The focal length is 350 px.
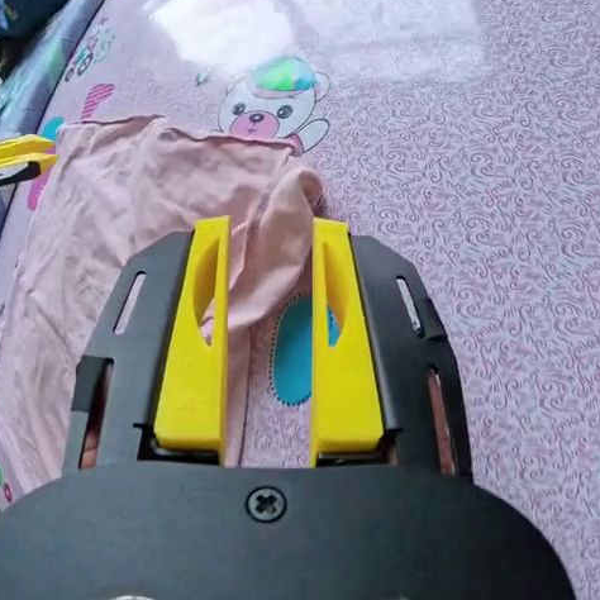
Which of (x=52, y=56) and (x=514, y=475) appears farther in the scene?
(x=52, y=56)

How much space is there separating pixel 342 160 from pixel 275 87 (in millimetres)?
139

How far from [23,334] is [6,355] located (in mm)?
115

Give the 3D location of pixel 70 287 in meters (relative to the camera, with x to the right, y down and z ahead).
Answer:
(-0.377, -0.006, 0.511)

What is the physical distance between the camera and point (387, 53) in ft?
0.960

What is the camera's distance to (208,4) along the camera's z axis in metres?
0.449

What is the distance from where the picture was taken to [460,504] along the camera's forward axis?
53mm

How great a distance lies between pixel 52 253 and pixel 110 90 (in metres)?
0.350

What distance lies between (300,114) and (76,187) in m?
0.448

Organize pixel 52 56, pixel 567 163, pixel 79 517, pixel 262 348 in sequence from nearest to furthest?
pixel 79 517, pixel 567 163, pixel 262 348, pixel 52 56

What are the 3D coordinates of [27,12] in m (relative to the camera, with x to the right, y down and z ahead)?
(-1.047, -1.058, 0.788)

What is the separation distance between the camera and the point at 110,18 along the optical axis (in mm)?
664

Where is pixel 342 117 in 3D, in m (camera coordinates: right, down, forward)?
(0.044, -0.174, 0.312)

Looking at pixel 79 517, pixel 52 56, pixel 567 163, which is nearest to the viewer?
pixel 79 517

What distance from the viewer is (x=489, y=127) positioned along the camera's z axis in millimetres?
246

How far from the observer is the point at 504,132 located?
0.241m

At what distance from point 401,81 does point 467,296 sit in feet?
0.669

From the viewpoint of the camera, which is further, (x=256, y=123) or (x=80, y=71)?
(x=80, y=71)

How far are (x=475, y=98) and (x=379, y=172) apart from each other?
4.30 inches

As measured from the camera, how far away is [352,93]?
1.010 ft

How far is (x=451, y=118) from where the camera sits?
262 mm

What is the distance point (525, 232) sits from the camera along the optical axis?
0.232m

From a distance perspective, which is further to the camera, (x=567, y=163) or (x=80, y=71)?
(x=80, y=71)
